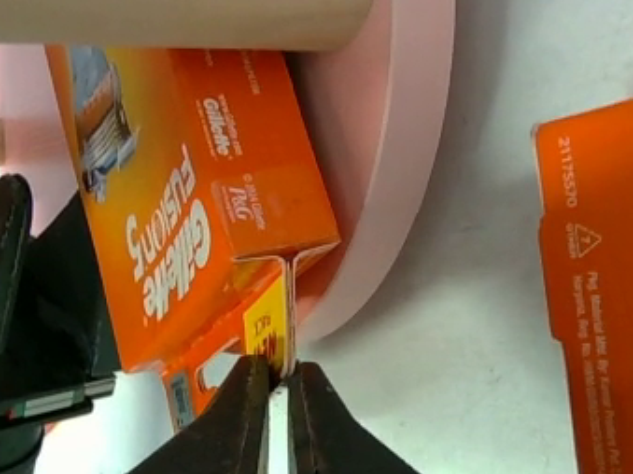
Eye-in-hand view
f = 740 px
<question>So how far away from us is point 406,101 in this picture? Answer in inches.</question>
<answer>That's 5.6 inches.</answer>
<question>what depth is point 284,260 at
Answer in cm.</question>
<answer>Maybe 14.5 centimetres.</answer>
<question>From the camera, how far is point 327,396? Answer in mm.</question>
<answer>115 millimetres or so.</answer>
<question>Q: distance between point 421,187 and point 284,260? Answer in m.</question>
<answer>That's roughly 0.033 metres.</answer>
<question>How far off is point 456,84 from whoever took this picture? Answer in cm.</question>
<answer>It's about 16.4 centimetres away.</answer>
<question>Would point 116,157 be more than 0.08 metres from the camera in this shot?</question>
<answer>Yes.</answer>
